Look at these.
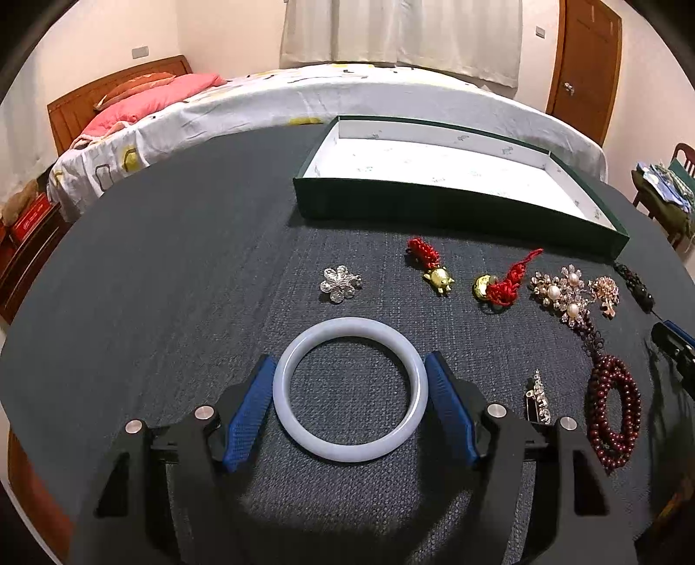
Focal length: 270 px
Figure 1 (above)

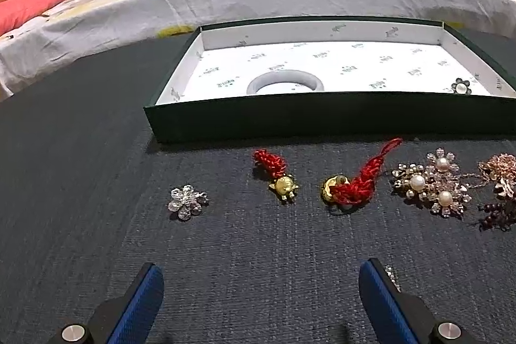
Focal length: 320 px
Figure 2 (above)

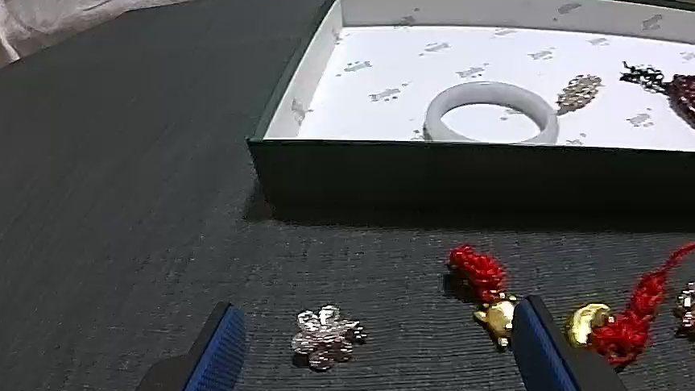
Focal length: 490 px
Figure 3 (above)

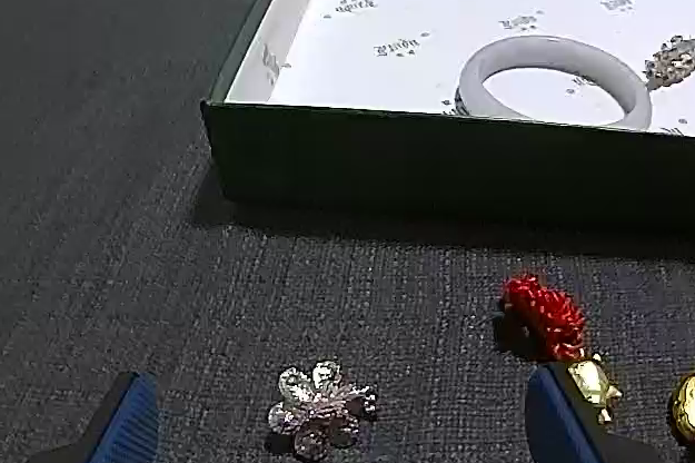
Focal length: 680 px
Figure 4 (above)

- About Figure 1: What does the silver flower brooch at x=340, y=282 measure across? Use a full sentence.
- For the silver flower brooch at x=340, y=282, the width is 0.021 metres.
